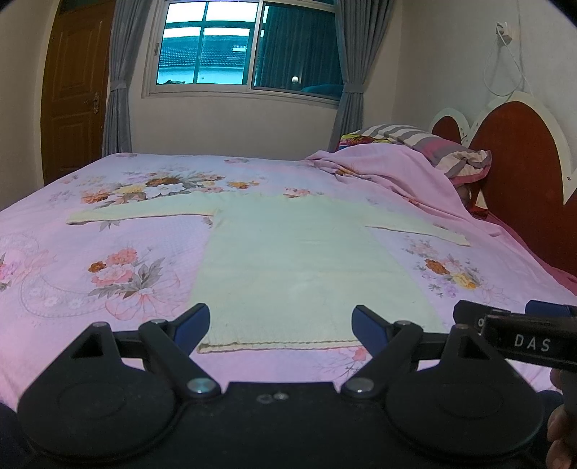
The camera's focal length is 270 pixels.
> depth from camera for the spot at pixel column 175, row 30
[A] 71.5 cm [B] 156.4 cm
[B] 156.4 cm
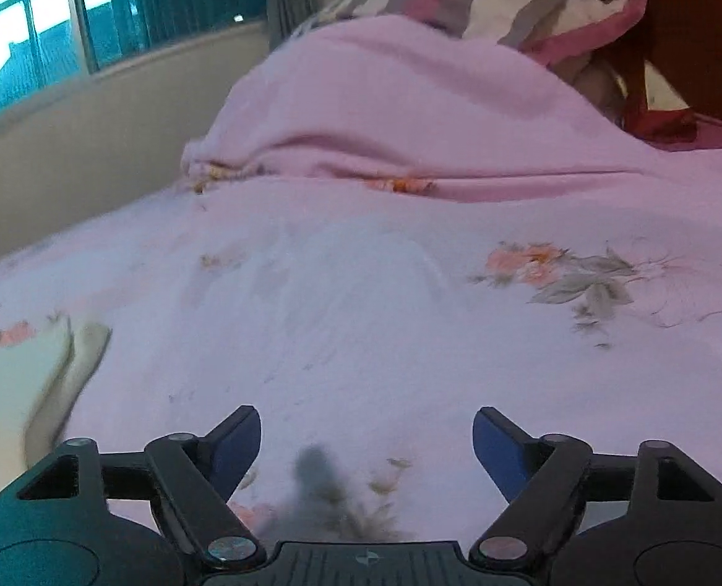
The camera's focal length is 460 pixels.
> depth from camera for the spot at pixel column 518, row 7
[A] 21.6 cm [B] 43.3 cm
[B] 43.3 cm
